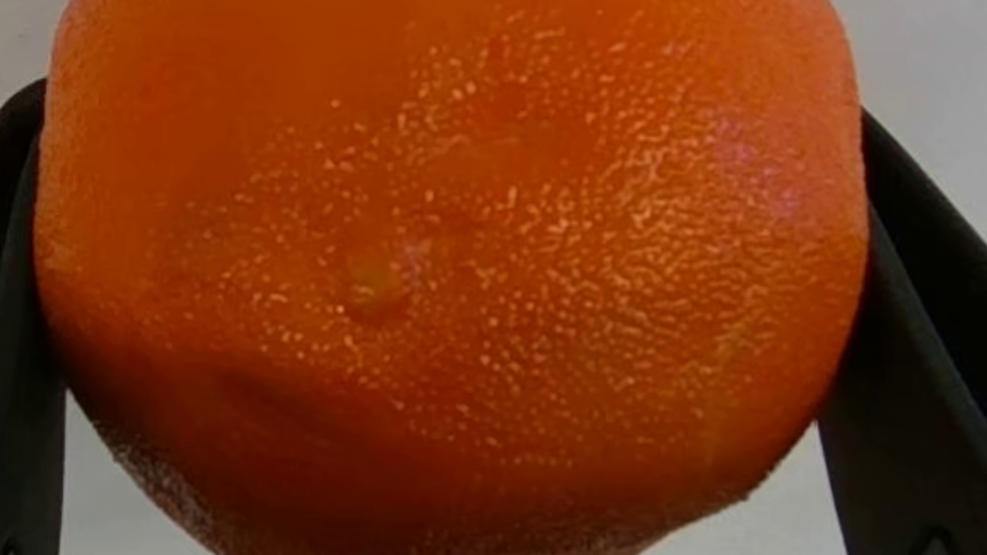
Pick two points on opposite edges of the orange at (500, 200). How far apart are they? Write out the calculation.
True size ≈ 6.4 cm
Opposite edges: (35, 200), (866, 200)
Size in the image = 866 - 35 = 831 px
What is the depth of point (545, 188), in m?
0.071
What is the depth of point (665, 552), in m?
0.196
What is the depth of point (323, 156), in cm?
7.3
